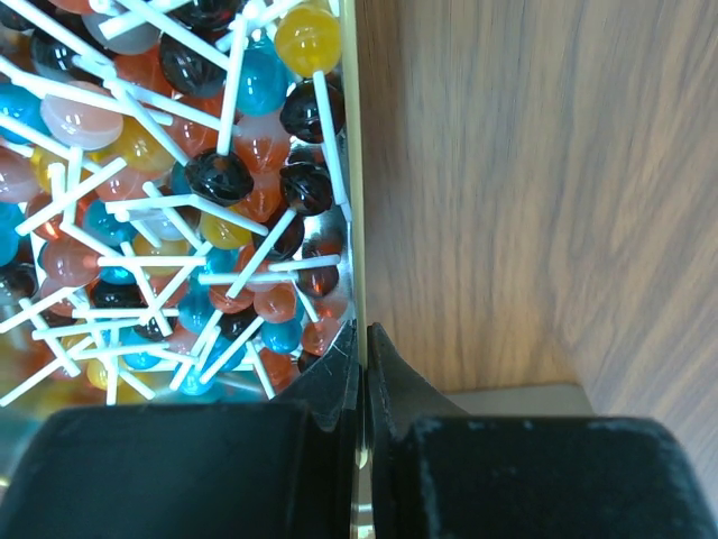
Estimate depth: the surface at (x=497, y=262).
I'd estimate 16.9 centimeters.

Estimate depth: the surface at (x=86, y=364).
I'd estimate 14.9 centimeters.

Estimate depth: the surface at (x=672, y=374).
I'd estimate 23.7 centimeters.

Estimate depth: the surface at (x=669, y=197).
I'd estimate 15.4 centimeters.

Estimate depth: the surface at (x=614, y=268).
I'd estimate 17.7 centimeters.

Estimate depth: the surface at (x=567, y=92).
I'd estimate 12.5 centimeters.

